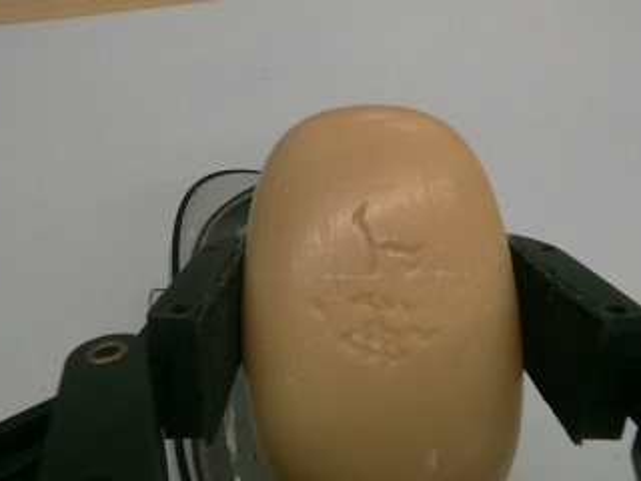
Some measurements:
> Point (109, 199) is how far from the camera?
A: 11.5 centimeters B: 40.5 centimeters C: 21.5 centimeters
C: 21.5 centimeters
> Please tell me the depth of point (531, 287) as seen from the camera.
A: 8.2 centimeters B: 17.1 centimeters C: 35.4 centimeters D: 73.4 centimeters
A: 8.2 centimeters
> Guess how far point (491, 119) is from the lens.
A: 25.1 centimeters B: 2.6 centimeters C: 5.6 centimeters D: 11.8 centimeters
A: 25.1 centimeters
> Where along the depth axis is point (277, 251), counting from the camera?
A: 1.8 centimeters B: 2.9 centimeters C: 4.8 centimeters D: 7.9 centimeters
D: 7.9 centimeters
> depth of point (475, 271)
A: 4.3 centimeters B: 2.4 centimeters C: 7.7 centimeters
C: 7.7 centimeters
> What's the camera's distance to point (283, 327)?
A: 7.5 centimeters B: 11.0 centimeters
A: 7.5 centimeters
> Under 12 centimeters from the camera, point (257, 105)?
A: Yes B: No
B: No
